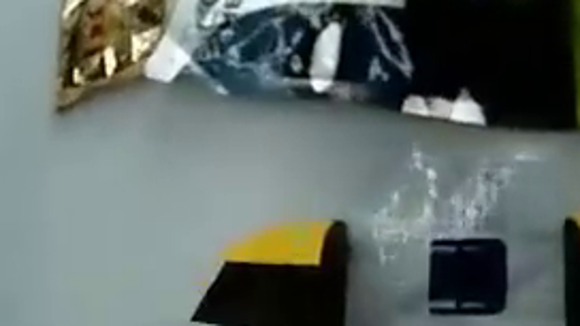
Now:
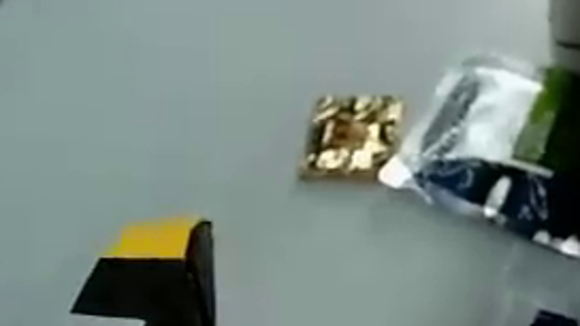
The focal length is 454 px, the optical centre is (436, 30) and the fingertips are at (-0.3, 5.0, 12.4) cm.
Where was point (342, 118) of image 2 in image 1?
[94, 4]
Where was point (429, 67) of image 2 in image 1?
out of view
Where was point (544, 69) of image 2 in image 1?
out of view
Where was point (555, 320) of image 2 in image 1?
[466, 250]
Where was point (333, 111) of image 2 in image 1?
out of view
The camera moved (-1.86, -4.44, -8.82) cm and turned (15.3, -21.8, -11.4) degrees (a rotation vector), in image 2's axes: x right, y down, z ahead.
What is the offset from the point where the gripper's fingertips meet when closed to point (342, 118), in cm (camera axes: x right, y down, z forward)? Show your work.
Same point in image 1: (94, 4)
Lens distortion: too large to triangulate
Depth by eye ≈ 29.4 cm
Right of the camera ≈ -6.2 cm
Down from the camera ≈ 5.8 cm
From the fingertips = (right, down, depth) - fingertips = (-6.2, 5.8, 29.4) - (-0.3, 5.0, 12.4) = (-5.9, 0.8, 17.0) cm
Would the fingertips close on that exact spot? no
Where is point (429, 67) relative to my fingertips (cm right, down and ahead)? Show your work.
Same point in image 1: out of view, so can't triangulate
Depth by eye ≈ 31.6 cm
Right of the camera = (x - centre x) * depth / focal length = (429 - 436) * 31.6 / 454 = -0.5 cm
Down from the camera = (y - centre y) * depth / focal length = (67 - 30) * 31.6 / 454 = 2.6 cm
From the fingertips = (right, down, depth) - fingertips = (-0.5, 2.6, 31.6) - (-0.3, 5.0, 12.4) = (-0.2, -2.4, 19.2) cm
Would the fingertips close on that exact spot? no
